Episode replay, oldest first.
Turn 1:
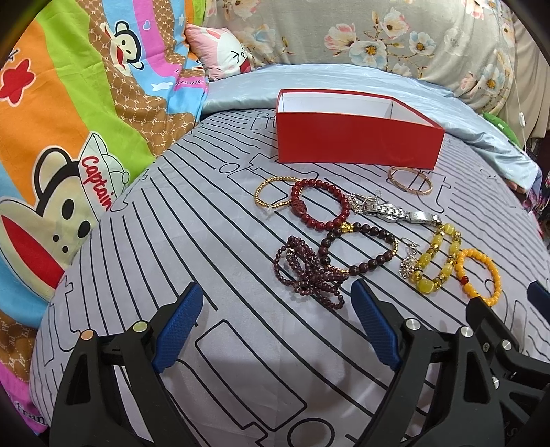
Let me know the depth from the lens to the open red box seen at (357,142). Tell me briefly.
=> Depth: 9.0 inches.
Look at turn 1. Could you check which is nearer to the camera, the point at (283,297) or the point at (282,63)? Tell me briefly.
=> Going with the point at (283,297).
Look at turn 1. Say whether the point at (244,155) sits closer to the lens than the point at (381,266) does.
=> No.
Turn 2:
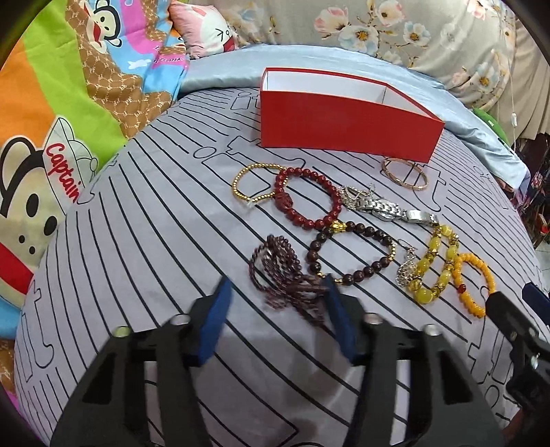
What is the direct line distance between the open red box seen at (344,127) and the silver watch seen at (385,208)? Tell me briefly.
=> Straight line: 4.1 inches.
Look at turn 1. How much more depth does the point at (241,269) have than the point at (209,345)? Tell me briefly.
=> Depth difference is 1.6 inches.
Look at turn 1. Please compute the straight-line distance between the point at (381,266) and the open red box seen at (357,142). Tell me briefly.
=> The distance is about 6.2 inches.
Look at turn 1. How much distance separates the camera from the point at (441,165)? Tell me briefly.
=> The depth is 9.6 inches.
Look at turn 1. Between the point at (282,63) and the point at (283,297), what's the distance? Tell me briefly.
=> Straight line: 49.7 inches.
